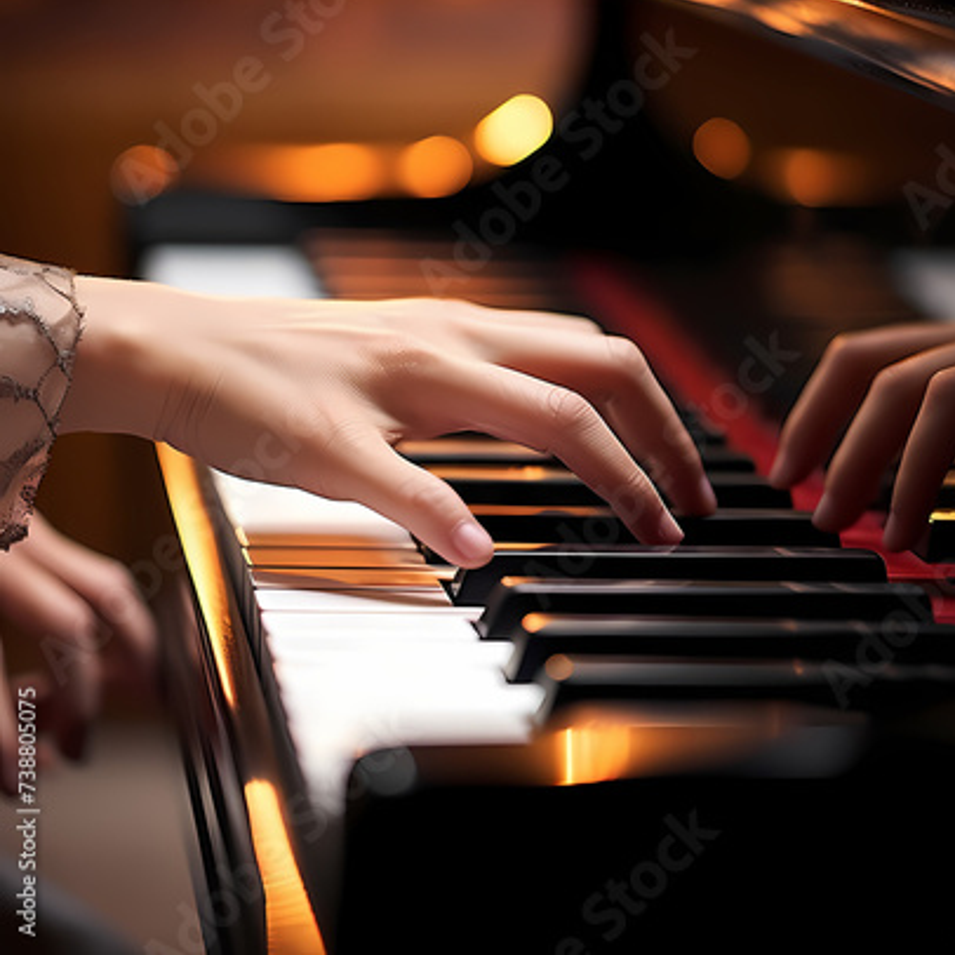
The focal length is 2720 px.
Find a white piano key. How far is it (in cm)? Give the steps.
Location: (363, 629)
Edge pixels: (264, 629), (473, 631)
Size in the image = √((473 - 264)² + (631 - 629)²) = 209 px
Real size ≈ 4.4 cm
Depth = focal length · real size / size in the image = 2720 · 4.4 / 209 = 57.3 cm
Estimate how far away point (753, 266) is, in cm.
78.5
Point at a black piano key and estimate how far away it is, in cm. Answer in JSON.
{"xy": [735, 640], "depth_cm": 55.2}
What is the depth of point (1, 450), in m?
0.64
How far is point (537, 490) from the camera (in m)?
0.66
